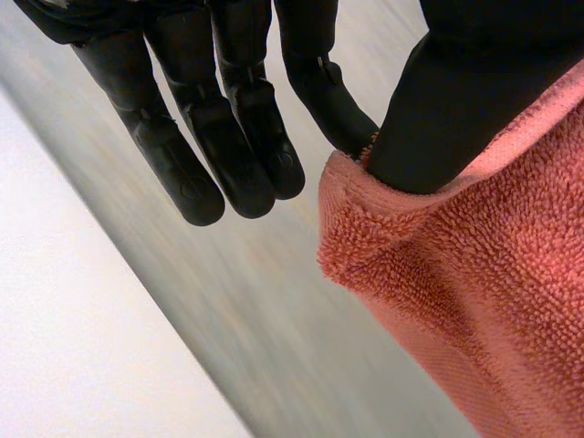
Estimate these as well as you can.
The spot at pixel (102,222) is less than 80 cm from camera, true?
yep
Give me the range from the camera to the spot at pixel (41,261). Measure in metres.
0.541 m
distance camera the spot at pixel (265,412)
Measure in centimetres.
51.3 cm
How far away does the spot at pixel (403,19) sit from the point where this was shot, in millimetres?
559 mm
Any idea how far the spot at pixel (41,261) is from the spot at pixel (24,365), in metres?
0.149 m
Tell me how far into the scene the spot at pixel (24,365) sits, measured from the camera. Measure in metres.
0.505 m
